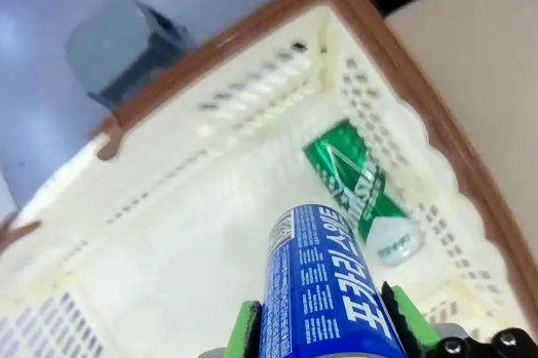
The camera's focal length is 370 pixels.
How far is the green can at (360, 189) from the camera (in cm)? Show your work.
Physical span ~ 12.7 cm
Edge pixels: (325, 134), (405, 258)
Span in the image = sqrt((405 - 325)**2 + (258 - 134)**2) = 148 px
Depth = focal length * physical span / span in the image = 370 * 12.7 / 148 = 31.8 cm
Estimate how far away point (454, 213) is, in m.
0.208
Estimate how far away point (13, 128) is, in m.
1.009
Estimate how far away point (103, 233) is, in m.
0.340
